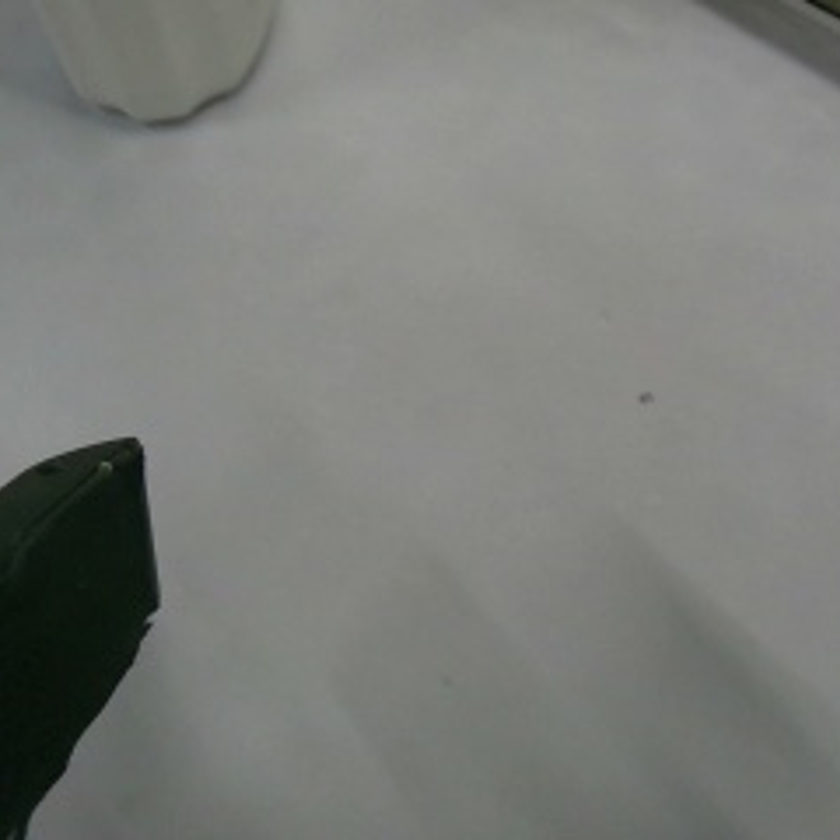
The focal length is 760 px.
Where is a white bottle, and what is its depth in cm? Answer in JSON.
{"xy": [155, 54], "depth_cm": 17.0}
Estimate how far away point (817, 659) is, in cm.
12.2
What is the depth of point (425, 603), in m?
0.128
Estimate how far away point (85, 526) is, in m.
0.072
